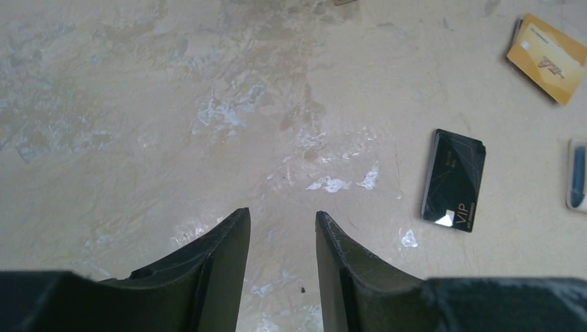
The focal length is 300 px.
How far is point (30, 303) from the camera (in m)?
0.031
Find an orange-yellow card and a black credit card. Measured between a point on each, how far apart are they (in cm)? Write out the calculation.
Orange-yellow card: pixel (549, 55), depth: about 32.4 cm
Black credit card: pixel (457, 157), depth: about 29.3 cm
Gap across the image: about 16.3 cm
Depth gap = 32.4 - 29.3 = 3.1 cm
Total distance = sqrt(gap across the image^2 + depth gap^2) = sqrt(16.3^2 + 3.1^2) = 16.6 cm
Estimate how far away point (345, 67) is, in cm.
29.7
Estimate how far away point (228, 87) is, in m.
0.277
